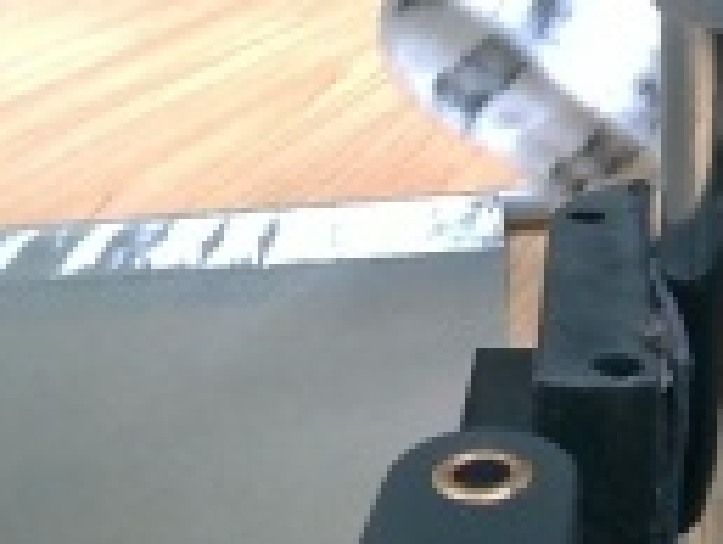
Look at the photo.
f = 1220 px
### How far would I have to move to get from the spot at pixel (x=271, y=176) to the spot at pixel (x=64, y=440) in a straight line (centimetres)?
Around 13.7 cm, point to point.

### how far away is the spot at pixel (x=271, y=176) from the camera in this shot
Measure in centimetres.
About 42.7 cm.

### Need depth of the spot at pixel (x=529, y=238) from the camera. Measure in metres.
I'd estimate 0.372 m.

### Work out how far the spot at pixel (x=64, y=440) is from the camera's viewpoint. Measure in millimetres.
That's 320 mm.

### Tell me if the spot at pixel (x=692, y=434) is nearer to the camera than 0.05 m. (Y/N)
N.

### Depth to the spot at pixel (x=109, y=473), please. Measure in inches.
Its depth is about 12.0 in.

